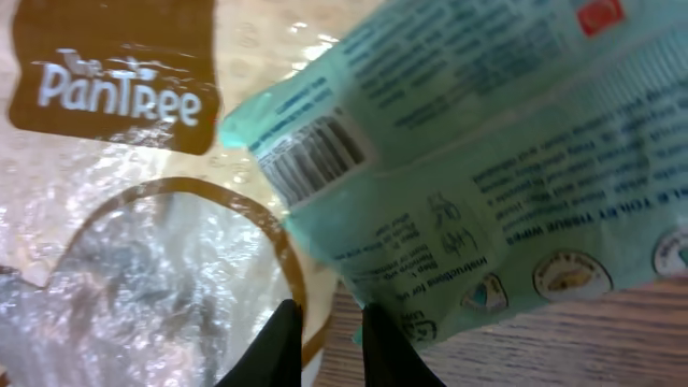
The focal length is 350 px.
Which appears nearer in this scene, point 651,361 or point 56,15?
point 651,361

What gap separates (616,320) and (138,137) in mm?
148

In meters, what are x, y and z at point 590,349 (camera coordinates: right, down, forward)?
(0.068, 0.043, 0.094)

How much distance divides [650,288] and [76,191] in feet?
0.556

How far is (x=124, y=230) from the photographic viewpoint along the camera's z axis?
0.378 ft

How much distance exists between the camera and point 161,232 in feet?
0.375

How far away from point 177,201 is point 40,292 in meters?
0.062

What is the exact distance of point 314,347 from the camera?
4.92 inches

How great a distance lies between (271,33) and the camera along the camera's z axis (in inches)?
3.94

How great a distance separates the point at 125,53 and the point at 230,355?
0.339 feet

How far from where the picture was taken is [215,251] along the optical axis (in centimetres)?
11.4

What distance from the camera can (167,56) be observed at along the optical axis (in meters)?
0.106

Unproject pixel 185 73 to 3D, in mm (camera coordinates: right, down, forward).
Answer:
(-48, -36, 106)

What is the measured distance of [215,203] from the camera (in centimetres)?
11.3

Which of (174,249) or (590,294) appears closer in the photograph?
(590,294)

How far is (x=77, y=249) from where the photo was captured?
0.386 feet
